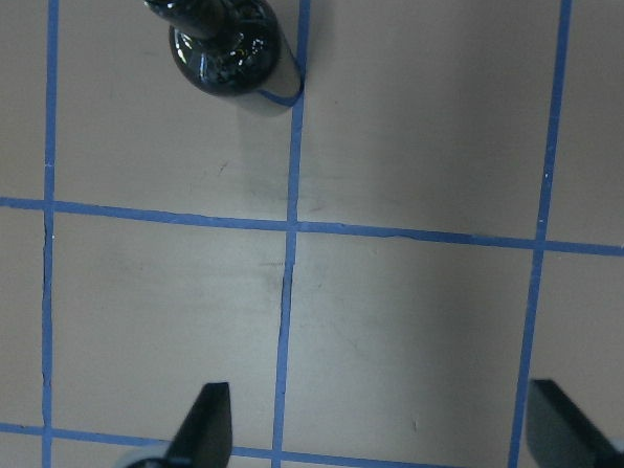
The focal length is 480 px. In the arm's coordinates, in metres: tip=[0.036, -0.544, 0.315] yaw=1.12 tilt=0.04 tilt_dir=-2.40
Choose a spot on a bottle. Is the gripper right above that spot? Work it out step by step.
Bottle: pixel (228, 46)
Spot straight below the gripper: (362, 247)
Error right in the picture ≈ -0.078 m
Error up in the picture ≈ 0.145 m
Picture right, in the arm's axes = (cos(yaw), sin(yaw)) = (cos(1.12), sin(1.12)) = (0.436, 0.900)
Picture up, in the arm's axes = (-sin(yaw), cos(yaw)) = (-0.900, 0.436)
Move = error right · picture right + error up · picture up = -0.078 · (0.436, 0.900) + 0.145 · (-0.900, 0.436) = (-0.165, -0.007) m
Target = tip + move = (0.036, -0.544) + (-0.165, -0.007) = (-0.129, -0.551) m
Length of the move = √((-0.165)² + (-0.007)²) = 0.165 m
Lined up (within 0.02 m)? 0.165 ≥ 0.02, so no
